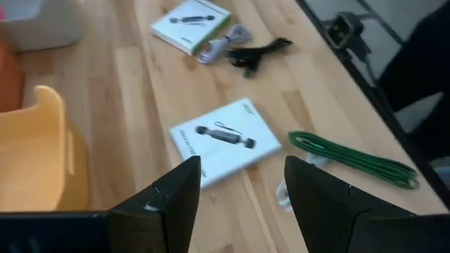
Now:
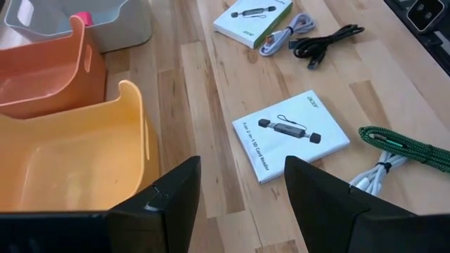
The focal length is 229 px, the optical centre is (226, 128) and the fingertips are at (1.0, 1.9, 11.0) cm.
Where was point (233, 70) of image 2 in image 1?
[171, 77]
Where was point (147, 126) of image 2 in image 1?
[71, 136]
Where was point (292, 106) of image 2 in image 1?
[229, 113]
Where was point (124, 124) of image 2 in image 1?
[43, 135]
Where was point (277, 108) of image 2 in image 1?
[214, 115]
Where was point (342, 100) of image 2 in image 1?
[274, 107]
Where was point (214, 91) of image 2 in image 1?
[151, 98]
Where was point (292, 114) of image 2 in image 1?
[228, 121]
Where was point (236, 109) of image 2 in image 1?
[174, 117]
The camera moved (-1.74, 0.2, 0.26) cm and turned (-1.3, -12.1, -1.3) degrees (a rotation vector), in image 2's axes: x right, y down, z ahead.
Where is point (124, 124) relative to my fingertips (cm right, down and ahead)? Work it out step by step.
Same point in image 1: (43, 135)
Lens distortion: small
With the camera's turn undone = (43, 135) rotated by (1.3, 12.1, 1.3) degrees = (112, 126)
Parallax in x = 112 − 124 = -12 px
Pixels from centre = 112 − 226 = -114 px
Depth = (focal length × move right − pixels from centre × move ahead) / parallax = (229 × (-1.74) − (-114) × 0.26) / (-12) = (-398.46 − (-29.64)) / (-12) = -368.82 / (-12) = 30.7 cm
Right of the camera ≈ -13.9 cm
Down from the camera ≈ -0.5 cm
From the fingertips = (right, down, depth) − fingertips = (-13.9, -0.5, 30.7) − (1.0, 1.9, 11.0) = (-14.9, -2.4, 19.7) cm
Between the fingers? no
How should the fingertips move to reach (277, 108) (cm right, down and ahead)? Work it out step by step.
Same point in image 1: (214, 115)
Lens distortion: small
With the camera's turn undone = (214, 115) rotated by (1.3, 12.1, 1.3) degrees = (263, 110)
Parallax in x = 263 − 277 = -14 px
Pixels from centre = 263 − 226 = 37 px
Depth = (focal length × move right − pixels from centre × move ahead) / parallax = (229 × (-1.74) − 37 × 0.26) / (-14) = (-398.46 − 9.62) / (-14) = -408.08 / (-14) = 29.1 cm
Right of the camera = (x − centre x) × depth / focal length = (277 − 226) × 29.1 / 229 = 6.5 cm
Down from the camera = (y − centre y) × depth / focal length = (108 − 128) × 29.1 / 229 = -2.5 cm
From the fingertips = (right, down, depth) − fingertips = (6.5, -2.5, 29.1) − (1.0, 1.9, 11.0) = (5.5, -4.4, 18.1) cm
Between the fingers? no
